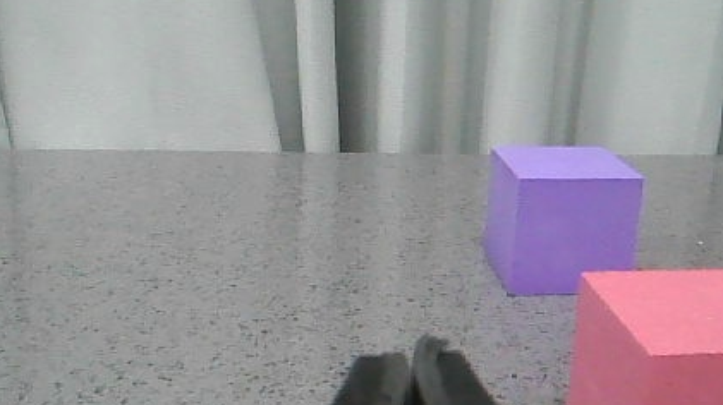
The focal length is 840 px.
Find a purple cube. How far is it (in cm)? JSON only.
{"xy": [564, 203], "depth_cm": 39.3}
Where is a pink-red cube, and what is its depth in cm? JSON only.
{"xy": [708, 386], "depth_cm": 23.6}
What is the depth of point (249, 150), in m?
0.651
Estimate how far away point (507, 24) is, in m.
0.641
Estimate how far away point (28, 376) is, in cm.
32.2
